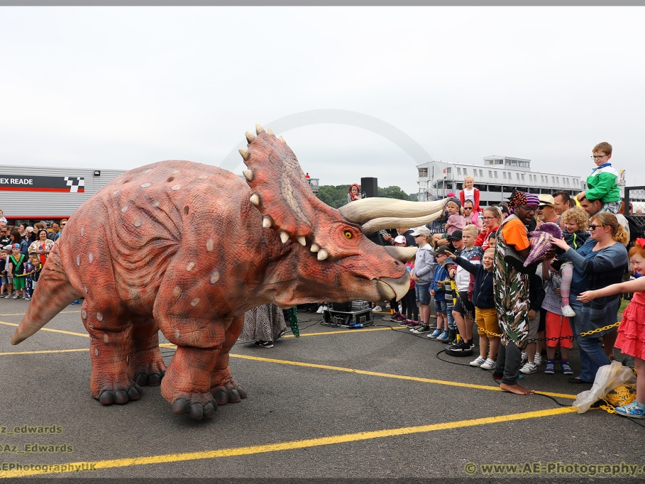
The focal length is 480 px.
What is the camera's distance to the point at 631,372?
4149 mm

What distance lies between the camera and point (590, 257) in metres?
4.53

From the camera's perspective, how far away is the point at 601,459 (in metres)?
3.16

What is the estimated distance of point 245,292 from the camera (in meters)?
3.63

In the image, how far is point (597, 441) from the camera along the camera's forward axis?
3.41m

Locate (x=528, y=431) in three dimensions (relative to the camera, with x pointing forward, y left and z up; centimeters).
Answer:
(360, -156, -143)

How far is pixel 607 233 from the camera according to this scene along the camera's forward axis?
4.47m

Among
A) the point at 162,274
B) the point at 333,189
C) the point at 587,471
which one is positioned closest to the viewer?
the point at 587,471

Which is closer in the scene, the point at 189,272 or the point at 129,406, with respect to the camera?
the point at 189,272

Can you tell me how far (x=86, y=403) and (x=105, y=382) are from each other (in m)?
0.27

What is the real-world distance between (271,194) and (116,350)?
7.46 feet

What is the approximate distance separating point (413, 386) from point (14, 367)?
4507mm

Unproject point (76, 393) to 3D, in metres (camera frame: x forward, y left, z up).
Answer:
(4.60, 2.36, -1.45)

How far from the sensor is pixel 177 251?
12.2 ft

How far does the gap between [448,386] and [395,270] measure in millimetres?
2035

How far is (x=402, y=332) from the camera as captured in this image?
23.9 ft

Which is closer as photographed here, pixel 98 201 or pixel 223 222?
pixel 223 222

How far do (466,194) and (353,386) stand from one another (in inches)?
210

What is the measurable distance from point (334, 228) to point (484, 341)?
2.98 m

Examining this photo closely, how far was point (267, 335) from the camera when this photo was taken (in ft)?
21.1

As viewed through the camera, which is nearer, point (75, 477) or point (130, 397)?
point (75, 477)

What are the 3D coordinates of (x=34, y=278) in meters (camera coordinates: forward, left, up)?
(11.98, 7.18, -0.91)

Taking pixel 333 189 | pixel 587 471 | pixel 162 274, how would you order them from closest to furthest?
pixel 587 471
pixel 162 274
pixel 333 189
